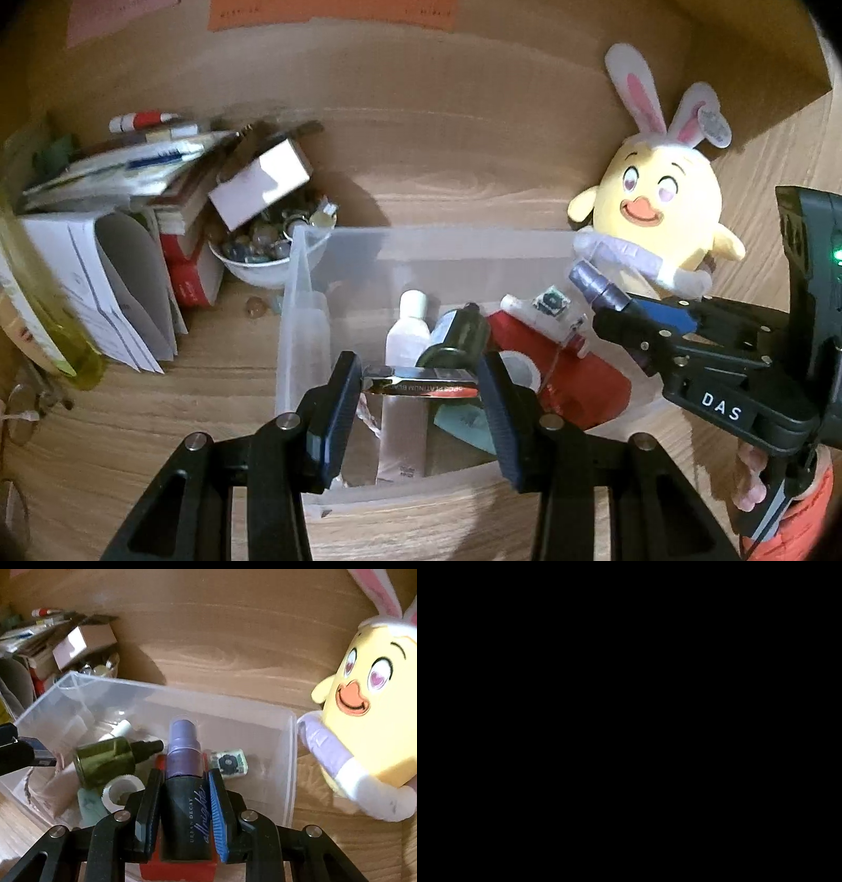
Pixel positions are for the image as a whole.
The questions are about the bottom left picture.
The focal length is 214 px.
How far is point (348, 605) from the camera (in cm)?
16.1
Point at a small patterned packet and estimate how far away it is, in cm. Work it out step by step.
Pixel: (230, 763)
Opposite edges: (226, 751), (229, 778)
Apparent size = √((229 - 226)² + (778 - 751)²) = 27 px
Real size ≈ 2.7 cm
Depth = focal length · real size / apparent size = 214 · 2.7 / 27 = 21.4 cm
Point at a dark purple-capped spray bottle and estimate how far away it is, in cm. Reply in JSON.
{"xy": [185, 805], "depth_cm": 9.6}
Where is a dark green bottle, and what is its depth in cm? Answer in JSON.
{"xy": [103, 763], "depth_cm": 18.0}
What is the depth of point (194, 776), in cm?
10.8
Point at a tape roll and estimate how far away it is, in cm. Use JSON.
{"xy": [121, 791], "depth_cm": 18.0}
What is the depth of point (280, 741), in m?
0.19
